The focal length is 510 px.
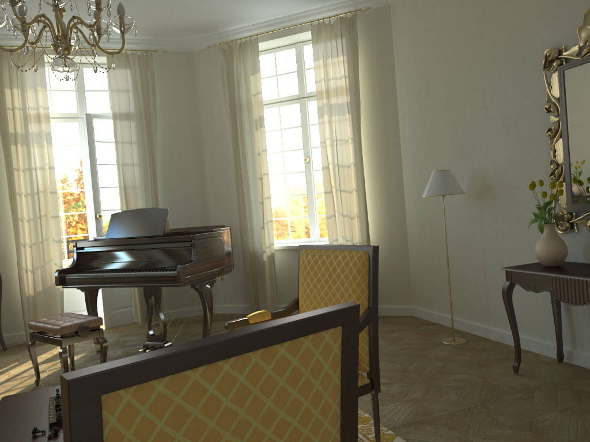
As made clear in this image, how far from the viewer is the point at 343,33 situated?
18.7ft

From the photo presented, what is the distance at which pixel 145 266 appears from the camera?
189 inches

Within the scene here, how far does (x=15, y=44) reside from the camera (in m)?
6.03

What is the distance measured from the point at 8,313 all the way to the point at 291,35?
472 cm

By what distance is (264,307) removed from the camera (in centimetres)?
629

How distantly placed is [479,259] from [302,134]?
284 cm

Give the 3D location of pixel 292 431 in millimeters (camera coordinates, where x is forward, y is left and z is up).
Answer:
(1132, 4, -466)

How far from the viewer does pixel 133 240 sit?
15.9 feet

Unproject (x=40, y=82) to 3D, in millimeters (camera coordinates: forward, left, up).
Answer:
(6007, 2997, 1636)

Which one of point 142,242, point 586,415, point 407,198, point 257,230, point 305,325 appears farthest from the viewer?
point 257,230

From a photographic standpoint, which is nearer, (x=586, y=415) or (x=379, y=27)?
(x=586, y=415)

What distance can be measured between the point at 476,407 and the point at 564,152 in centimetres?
190

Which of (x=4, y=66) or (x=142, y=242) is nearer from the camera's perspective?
(x=142, y=242)

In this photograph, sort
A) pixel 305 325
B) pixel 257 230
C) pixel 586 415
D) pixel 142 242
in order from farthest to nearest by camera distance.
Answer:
pixel 257 230 → pixel 142 242 → pixel 586 415 → pixel 305 325

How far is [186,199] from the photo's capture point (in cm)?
675

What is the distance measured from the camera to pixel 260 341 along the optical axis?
40.8 inches

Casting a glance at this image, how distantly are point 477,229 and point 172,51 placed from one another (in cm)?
448

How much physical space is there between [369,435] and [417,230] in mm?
3033

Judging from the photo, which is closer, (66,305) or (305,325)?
(305,325)

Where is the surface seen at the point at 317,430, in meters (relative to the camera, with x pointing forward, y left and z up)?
(1.18, -0.05, -0.49)

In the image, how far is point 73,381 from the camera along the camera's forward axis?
808 millimetres

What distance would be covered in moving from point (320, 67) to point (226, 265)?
2.57 metres

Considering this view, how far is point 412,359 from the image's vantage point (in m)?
4.21
